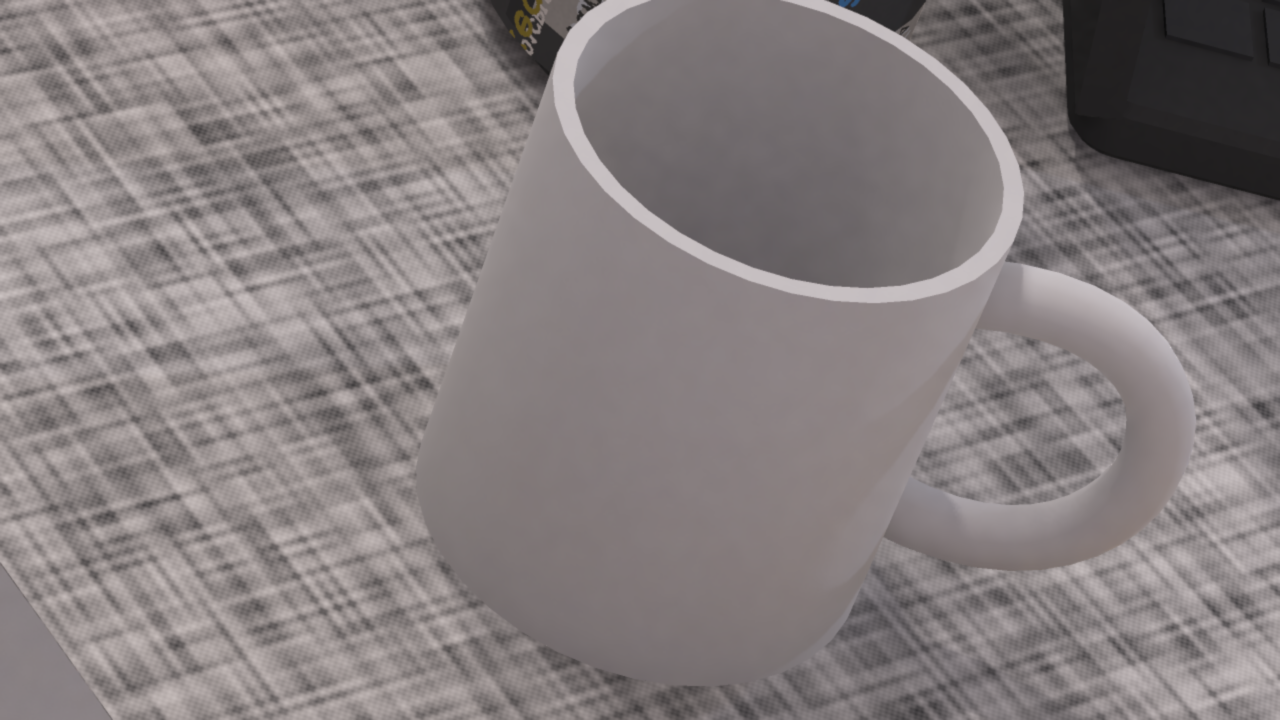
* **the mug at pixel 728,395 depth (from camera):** 0.674 m.
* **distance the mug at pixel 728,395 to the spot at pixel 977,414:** 0.111 m.
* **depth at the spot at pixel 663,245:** 0.663 m.
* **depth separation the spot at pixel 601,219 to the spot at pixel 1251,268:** 0.158 m.
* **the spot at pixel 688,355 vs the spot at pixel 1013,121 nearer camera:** The spot at pixel 688,355.
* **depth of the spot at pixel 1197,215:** 0.835 m.
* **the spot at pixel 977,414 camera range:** 0.777 m.
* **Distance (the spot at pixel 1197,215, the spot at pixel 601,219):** 0.193 m.
